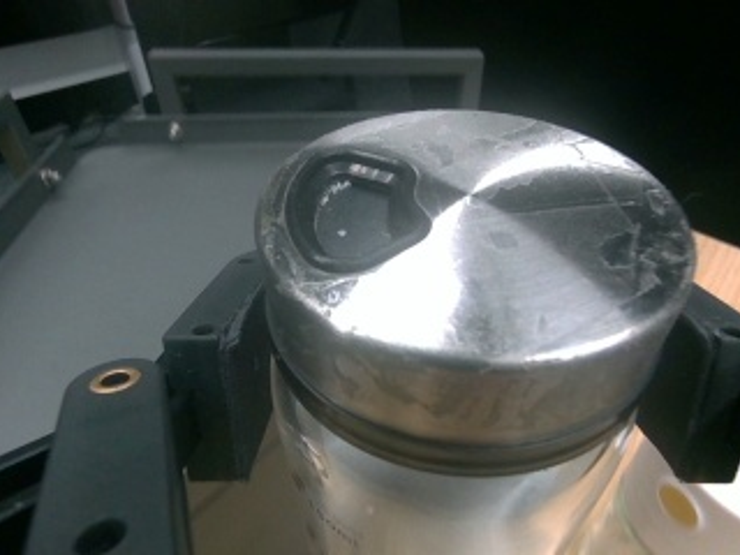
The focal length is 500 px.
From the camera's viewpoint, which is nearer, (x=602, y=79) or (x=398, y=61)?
(x=398, y=61)

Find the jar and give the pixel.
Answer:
[465,287]

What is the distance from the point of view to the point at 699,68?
1.868 feet

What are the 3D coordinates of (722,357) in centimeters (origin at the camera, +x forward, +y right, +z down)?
(7.0, 5.2, 1.2)

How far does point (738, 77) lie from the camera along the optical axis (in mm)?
538

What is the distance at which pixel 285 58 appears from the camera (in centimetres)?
34.9

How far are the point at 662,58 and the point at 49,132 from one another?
2.13 m

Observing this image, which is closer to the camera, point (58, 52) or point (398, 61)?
point (398, 61)

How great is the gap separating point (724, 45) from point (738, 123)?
3.54 inches

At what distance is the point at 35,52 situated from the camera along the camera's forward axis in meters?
1.71

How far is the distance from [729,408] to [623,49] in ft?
2.33

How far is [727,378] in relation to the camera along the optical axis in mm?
72

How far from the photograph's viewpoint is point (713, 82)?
1.844 feet

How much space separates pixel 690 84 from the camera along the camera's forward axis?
587 millimetres

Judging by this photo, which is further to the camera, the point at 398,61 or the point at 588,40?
the point at 588,40

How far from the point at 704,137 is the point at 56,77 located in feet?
6.31

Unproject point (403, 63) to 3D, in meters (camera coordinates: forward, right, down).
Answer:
(0.344, 0.024, -0.147)

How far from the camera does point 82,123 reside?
2.02 m
